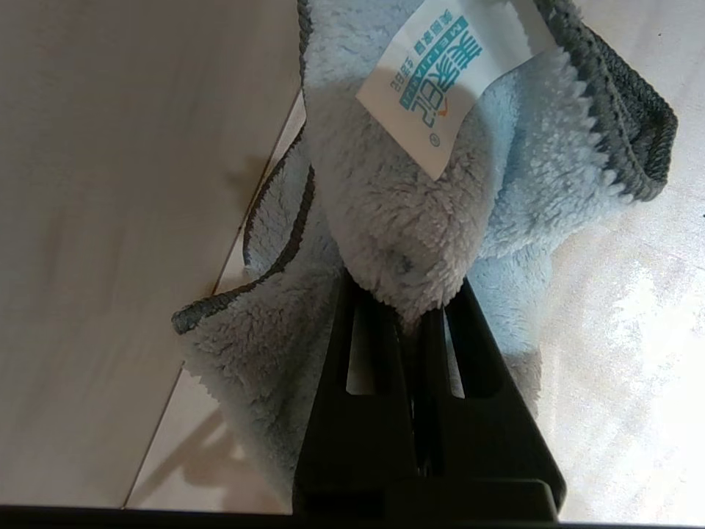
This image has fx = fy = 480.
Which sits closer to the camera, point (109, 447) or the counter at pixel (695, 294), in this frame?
The counter at pixel (695, 294).
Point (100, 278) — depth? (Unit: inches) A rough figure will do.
About 6 in.
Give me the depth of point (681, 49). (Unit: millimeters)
About 149 mm.
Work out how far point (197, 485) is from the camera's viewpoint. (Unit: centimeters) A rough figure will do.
About 20 cm.
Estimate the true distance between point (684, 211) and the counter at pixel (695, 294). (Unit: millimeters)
About 27 mm.
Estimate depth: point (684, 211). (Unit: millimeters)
About 150 mm.
